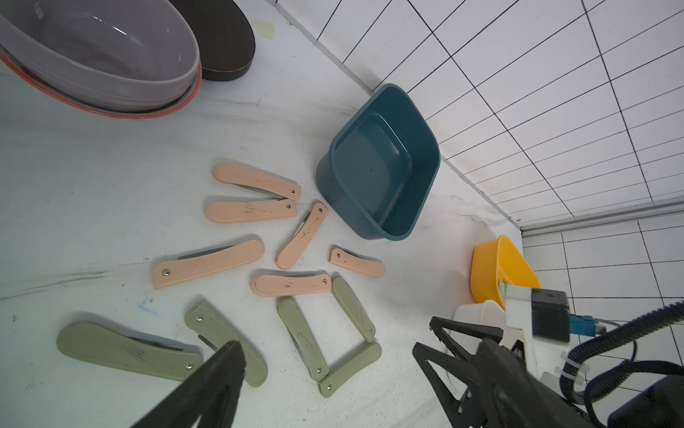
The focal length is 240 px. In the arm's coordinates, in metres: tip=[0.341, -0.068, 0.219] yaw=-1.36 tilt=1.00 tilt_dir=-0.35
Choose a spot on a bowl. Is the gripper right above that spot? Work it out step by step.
Bowl: at (376, 171)
Spot straight below the gripper: (228, 321)
Error right in the picture ≈ 0.204 m
Error up in the picture ≈ 0.220 m
Picture right, in the arm's axes = (cos(yaw), sin(yaw)) = (cos(-1.36), sin(-1.36)) = (0.209, -0.978)
Picture up, in the arm's axes = (-sin(yaw), cos(yaw)) = (0.978, 0.209)
Move = error right · picture right + error up · picture up = 0.204 · (0.209, -0.978) + 0.220 · (0.978, 0.209) = (0.258, -0.154) m
Goal = tip + move = (0.341, -0.068) + (0.258, -0.154) = (0.599, -0.222) m
Length of the move = √(0.258² + (-0.154)²) = 0.300 m
Lined up (within 0.02 m)? 0.300 ≥ 0.02, so no
